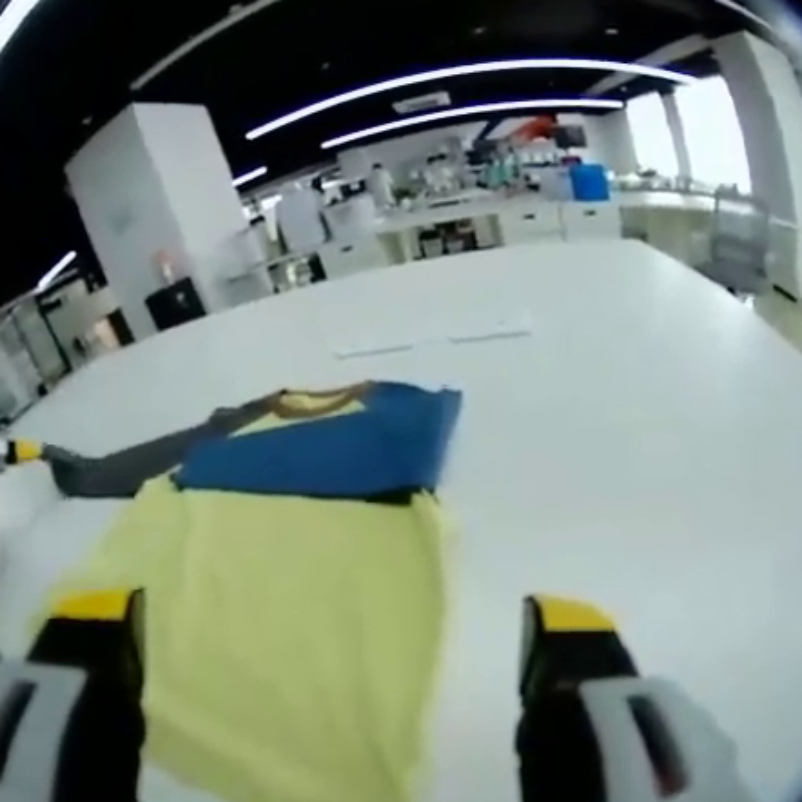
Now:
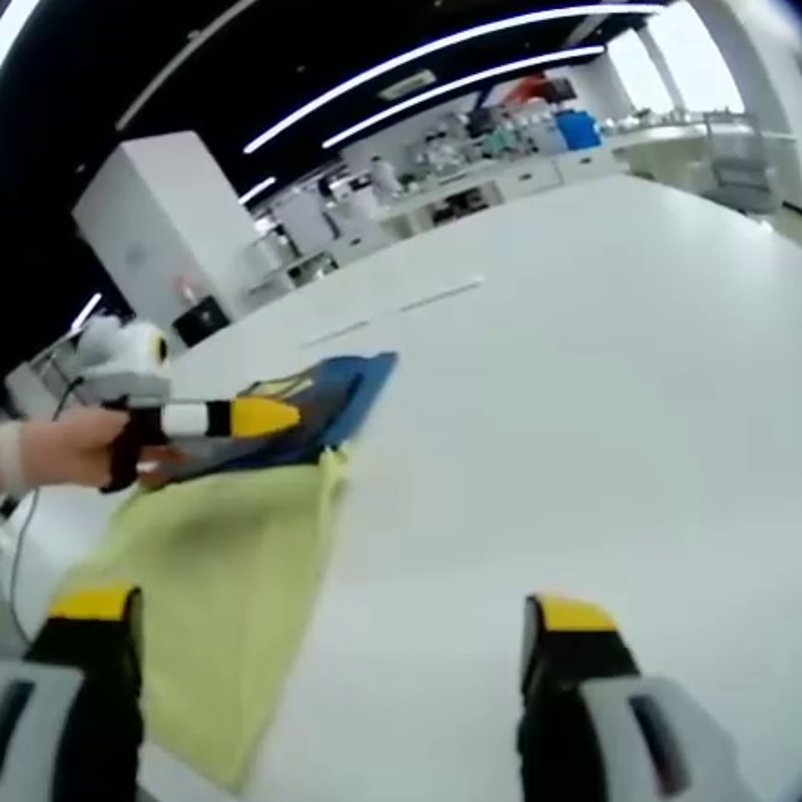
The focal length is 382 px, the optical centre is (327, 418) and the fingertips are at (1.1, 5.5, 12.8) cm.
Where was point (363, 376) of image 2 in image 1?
[433, 412]
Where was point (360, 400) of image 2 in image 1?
[438, 437]
